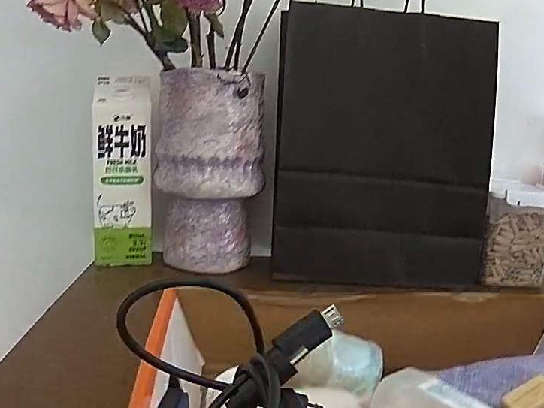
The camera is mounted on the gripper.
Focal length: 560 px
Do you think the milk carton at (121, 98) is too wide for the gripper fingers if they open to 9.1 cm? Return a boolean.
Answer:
false
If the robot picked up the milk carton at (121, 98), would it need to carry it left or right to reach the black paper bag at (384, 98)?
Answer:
right
